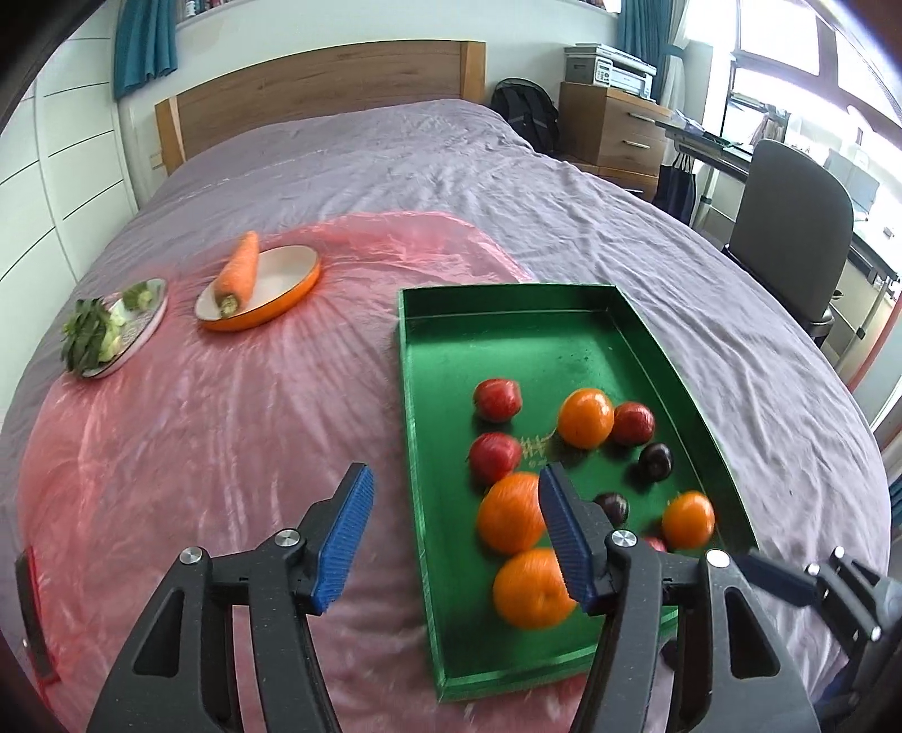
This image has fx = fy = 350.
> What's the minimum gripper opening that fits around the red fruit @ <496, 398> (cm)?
~3.3 cm
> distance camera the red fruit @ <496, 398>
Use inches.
~9.0 in
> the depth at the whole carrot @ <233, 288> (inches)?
~12.3 in
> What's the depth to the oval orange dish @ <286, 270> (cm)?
~38.6 cm
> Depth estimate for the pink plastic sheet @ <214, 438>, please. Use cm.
~22.4 cm
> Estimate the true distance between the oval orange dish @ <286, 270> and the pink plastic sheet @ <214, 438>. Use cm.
~24.6 cm
